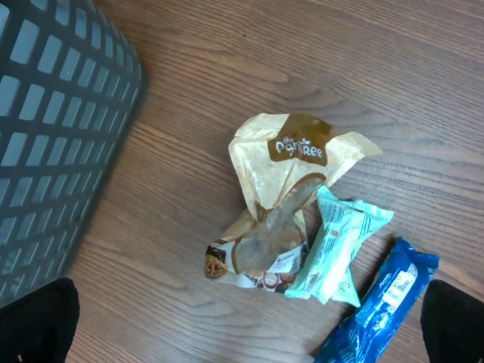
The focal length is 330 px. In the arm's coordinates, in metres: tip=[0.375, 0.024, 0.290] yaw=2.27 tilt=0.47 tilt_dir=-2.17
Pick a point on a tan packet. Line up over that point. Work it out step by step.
Tan packet: pixel (292, 154)
Spot straight below the gripper: (276, 217)
Error right in the image ≈ 0.015 m
Error up in the image ≈ 0.059 m
Image right, in the arm's axes = (cos(yaw), sin(yaw)) = (cos(2.27), sin(2.27)) = (-0.644, 0.765)
Image up, in the arm's axes = (-sin(yaw), cos(yaw)) = (-0.765, -0.644)
Move = error right × image right + error up × image up = 0.015 × (-0.644, 0.765) + 0.059 × (-0.765, -0.644) = (-0.055, -0.027) m
Target = tip + move = (0.375, 0.024) + (-0.055, -0.027) = (0.320, -0.003) m
Length of the move = √((-0.055)² + (-0.027)²) = 0.061 m
Lined up before moving (within 0.02 m)? 0.061 ≥ 0.02, so no
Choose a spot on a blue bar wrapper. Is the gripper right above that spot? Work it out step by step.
Blue bar wrapper: pixel (358, 342)
Spot straight below the gripper: (276, 217)
Error right in the image ≈ 0.084 m
Error up in the image ≈ -0.133 m
Image right, in the arm's axes = (cos(yaw), sin(yaw)) = (cos(2.27), sin(2.27)) = (-0.644, 0.765)
Image up, in the arm's axes = (-sin(yaw), cos(yaw)) = (-0.765, -0.644)
Move = error right × image right + error up × image up = 0.084 × (-0.644, 0.765) + (-0.133) × (-0.765, -0.644) = (0.048, 0.150) m
Target = tip + move = (0.375, 0.024) + (0.048, 0.150) = (0.423, 0.174) m
Length of the move = √(0.048² + 0.150²) = 0.157 m
Lined up (within 0.02 m)? 0.157 ≥ 0.02, so no
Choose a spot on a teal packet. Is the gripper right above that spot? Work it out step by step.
Teal packet: pixel (353, 218)
Spot straight below the gripper: (276, 217)
Error right in the image ≈ 0.077 m
Error up in the image ≈ -0.003 m
Image right, in the arm's axes = (cos(yaw), sin(yaw)) = (cos(2.27), sin(2.27)) = (-0.644, 0.765)
Image up, in the arm's axes = (-sin(yaw), cos(yaw)) = (-0.765, -0.644)
Move = error right × image right + error up × image up = 0.077 × (-0.644, 0.765) + (-0.003) × (-0.765, -0.644) = (-0.047, 0.061) m
Target = tip + move = (0.375, 0.024) + (-0.047, 0.061) = (0.328, 0.085) m
Length of the move = √((-0.047)² + 0.061²) = 0.077 m
Lined up (within 0.02 m)? 0.077 ≥ 0.02, so no
